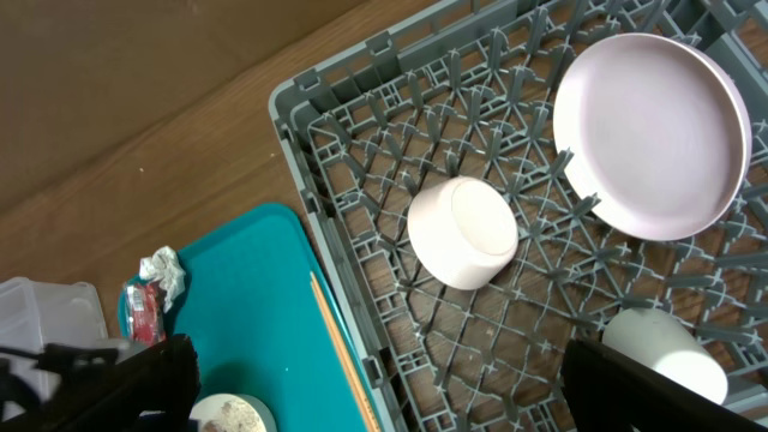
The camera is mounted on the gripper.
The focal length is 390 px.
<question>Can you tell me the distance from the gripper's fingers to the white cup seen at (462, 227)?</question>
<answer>0.281m</answer>
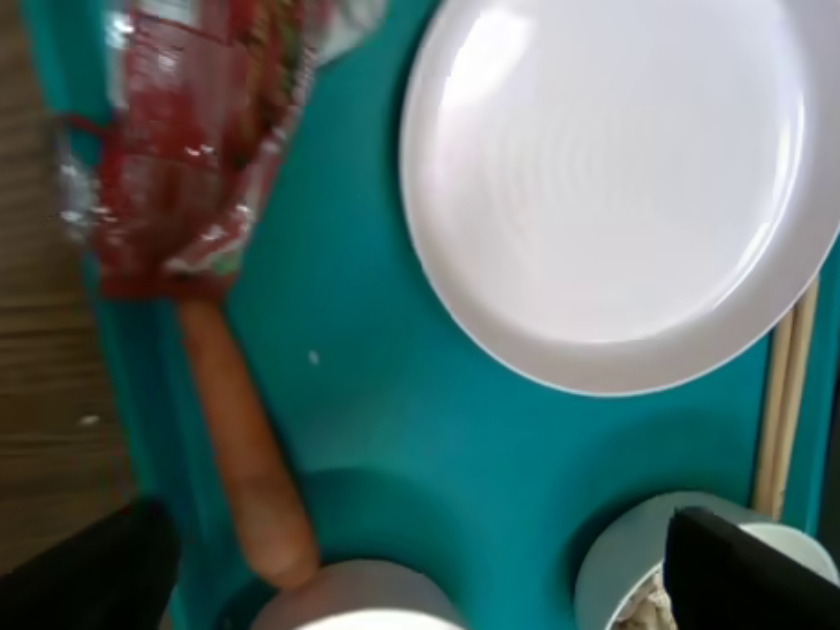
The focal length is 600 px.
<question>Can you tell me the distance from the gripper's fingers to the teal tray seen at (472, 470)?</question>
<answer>0.174m</answer>
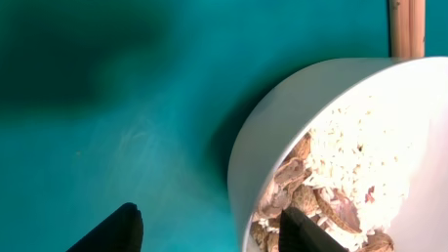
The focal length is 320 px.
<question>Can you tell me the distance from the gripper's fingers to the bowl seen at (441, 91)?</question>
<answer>0.111m</answer>
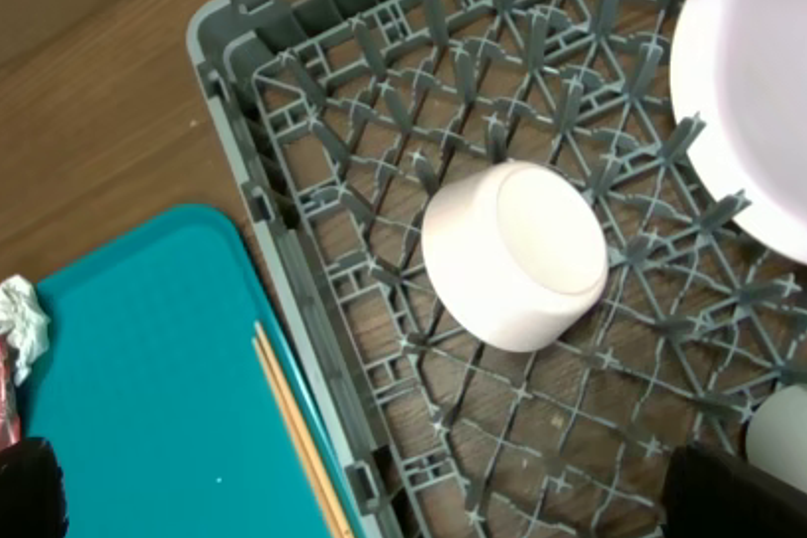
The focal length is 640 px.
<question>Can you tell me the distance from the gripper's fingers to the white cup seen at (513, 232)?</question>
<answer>0.280m</answer>
